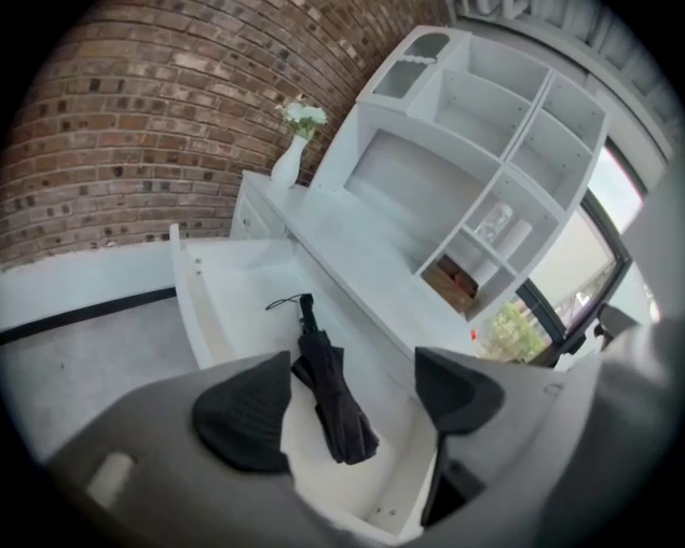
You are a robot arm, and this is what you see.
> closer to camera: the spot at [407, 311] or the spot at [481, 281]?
The spot at [407, 311]
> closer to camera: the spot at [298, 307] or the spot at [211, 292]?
The spot at [211, 292]
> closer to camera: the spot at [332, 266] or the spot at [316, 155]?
The spot at [332, 266]
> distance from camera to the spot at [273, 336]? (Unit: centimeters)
28.6 centimeters
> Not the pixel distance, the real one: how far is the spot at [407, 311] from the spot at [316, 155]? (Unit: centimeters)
91.7 centimeters
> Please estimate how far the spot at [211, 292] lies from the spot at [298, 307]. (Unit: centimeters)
18.6 centimeters
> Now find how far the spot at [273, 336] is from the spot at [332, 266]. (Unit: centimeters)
17.8 centimeters
